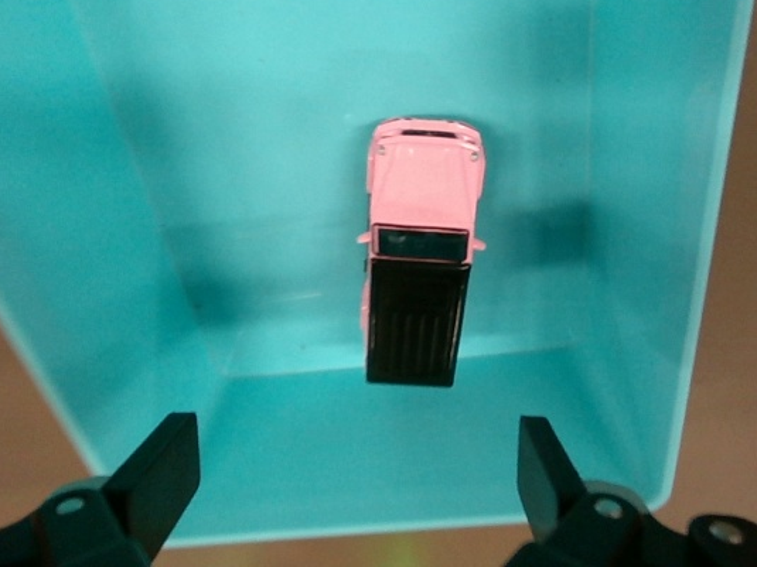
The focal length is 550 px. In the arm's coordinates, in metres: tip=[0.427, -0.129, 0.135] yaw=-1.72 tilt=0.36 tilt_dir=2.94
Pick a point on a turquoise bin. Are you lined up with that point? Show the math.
Turquoise bin: at (650, 314)
Going straight down, the gripper lands at: (376, 279)
Gap right in the picture: about 0.109 m
Gap up in the picture: about -0.001 m
Picture right, in the arm's axes = (cos(yaw), sin(yaw)) = (cos(-1.72), sin(-1.72)) = (-0.149, -0.989)
Picture up, in the arm's axes = (-sin(yaw), cos(yaw)) = (0.989, -0.149)
Move = gap right * picture right + gap up * picture up = 0.109 * (-0.149, -0.989) + (-0.001) * (0.989, -0.149) = (-0.017, -0.108) m
Target = tip + move = (0.427, -0.129) + (-0.017, -0.108) = (0.410, -0.237) m
Distance to move = sqrt((-0.017)^2 + (-0.108)^2) = 0.109 m
Lined up (within 0.02 m)? 0.109 >= 0.02, so no
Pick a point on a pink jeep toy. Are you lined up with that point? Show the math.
Pink jeep toy: at (422, 248)
Going straight down, the gripper lands at: (376, 279)
Gap right in the picture: about 0.019 m
Gap up in the picture: about 0.012 m
Picture right, in the arm's axes = (cos(yaw), sin(yaw)) = (cos(-1.72), sin(-1.72)) = (-0.149, -0.989)
Picture up, in the arm's axes = (-sin(yaw), cos(yaw)) = (0.989, -0.149)
Move = gap right * picture right + gap up * picture up = 0.019 * (-0.149, -0.989) + 0.012 * (0.989, -0.149) = (0.009, -0.021) m
Target = tip + move = (0.427, -0.129) + (0.009, -0.021) = (0.436, -0.150) m
Distance to move = sqrt(0.009^2 + (-0.021)^2) = 0.023 m
Lined up (within 0.02 m)? 0.023 >= 0.02, so no
